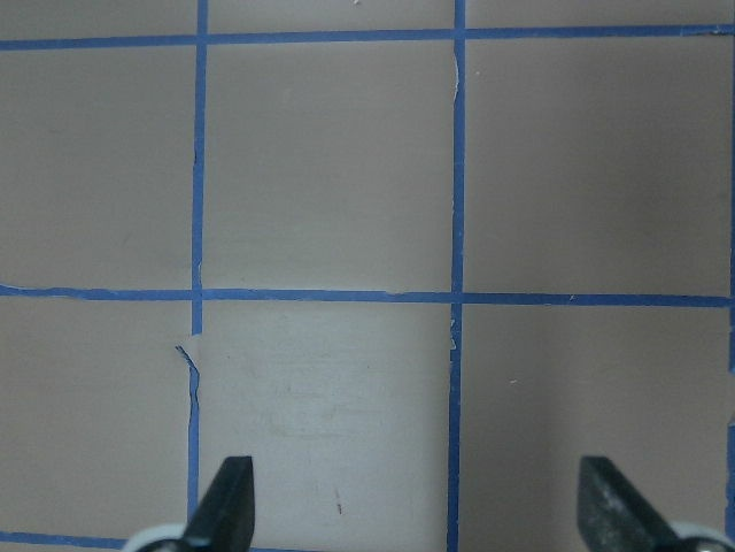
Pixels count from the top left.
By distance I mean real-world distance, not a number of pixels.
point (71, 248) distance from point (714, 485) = 624 mm.
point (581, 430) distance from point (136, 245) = 442 mm.
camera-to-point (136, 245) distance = 503 mm.
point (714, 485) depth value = 464 mm.
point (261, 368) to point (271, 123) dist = 227 mm.
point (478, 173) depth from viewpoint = 480 mm.
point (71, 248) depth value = 507 mm.
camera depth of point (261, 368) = 494 mm.
